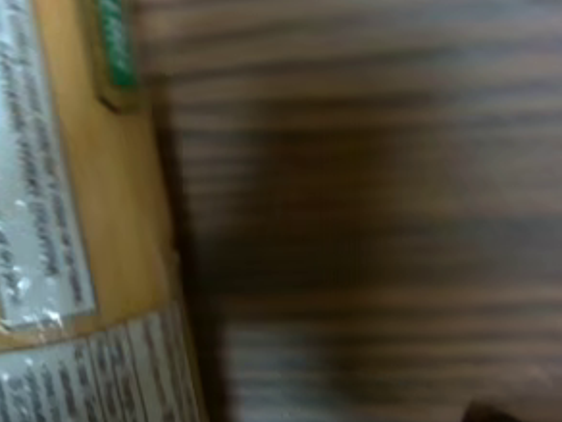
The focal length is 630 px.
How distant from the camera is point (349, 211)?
0.099m

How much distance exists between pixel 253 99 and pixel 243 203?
0.64 inches

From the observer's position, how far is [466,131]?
0.315ft

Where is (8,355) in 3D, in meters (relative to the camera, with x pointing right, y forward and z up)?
(-0.035, 0.076, -0.019)

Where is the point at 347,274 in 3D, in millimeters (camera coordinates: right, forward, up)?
(10, 101, -10)

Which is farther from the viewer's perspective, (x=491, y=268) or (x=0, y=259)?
(x=491, y=268)

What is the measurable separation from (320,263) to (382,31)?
3.6cm

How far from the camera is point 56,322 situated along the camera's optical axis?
0.077 m

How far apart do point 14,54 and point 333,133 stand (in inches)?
1.88

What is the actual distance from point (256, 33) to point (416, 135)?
28 mm

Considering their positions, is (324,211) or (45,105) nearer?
(45,105)

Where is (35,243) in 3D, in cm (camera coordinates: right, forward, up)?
(-3.1, 7.6, -0.4)

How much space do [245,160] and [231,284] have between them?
2.0 cm

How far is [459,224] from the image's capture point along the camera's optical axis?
9.9cm

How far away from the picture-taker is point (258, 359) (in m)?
0.105

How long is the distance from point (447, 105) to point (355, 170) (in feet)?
0.052

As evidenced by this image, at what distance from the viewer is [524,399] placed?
103mm

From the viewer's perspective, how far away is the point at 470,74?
0.311ft

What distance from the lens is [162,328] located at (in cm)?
8.7

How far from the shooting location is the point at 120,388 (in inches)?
3.21

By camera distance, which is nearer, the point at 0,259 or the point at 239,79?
the point at 0,259
